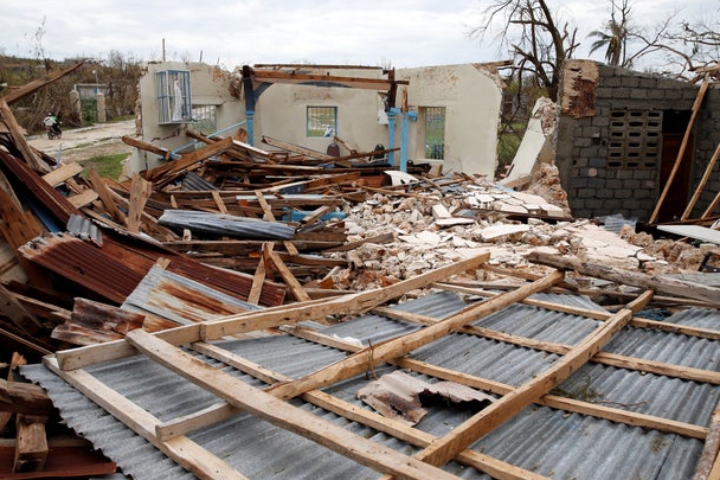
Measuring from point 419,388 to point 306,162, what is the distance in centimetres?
1328

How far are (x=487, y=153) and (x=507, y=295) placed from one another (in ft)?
42.9

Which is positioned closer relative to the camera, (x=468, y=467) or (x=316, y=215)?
(x=468, y=467)

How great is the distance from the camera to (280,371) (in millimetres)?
3448

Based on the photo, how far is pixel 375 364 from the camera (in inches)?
131

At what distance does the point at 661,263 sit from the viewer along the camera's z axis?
8516mm

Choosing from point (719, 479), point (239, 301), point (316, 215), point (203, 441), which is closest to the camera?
point (719, 479)

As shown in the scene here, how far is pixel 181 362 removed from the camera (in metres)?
2.98

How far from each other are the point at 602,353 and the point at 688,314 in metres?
1.49

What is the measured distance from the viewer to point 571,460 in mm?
2619

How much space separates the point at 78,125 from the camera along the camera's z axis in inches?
1160

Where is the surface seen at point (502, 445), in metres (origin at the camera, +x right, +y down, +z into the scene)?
(0.66, 0.94, 2.72)

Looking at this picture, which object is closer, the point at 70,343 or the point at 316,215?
the point at 70,343

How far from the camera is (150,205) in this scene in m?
9.76

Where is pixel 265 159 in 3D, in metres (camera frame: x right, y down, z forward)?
(-2.48, -2.12, 15.42)

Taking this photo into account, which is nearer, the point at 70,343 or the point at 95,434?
the point at 95,434

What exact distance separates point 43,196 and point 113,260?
1.26 m

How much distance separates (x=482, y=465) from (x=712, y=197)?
1286 cm

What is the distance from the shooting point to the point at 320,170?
14961 millimetres

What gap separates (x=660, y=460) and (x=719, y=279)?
11.6 ft

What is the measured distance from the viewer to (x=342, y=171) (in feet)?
49.5

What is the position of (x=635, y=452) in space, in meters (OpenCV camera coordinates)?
(1.25, 0.96, 2.67)

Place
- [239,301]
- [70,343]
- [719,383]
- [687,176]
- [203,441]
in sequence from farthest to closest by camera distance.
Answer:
1. [687,176]
2. [239,301]
3. [70,343]
4. [719,383]
5. [203,441]
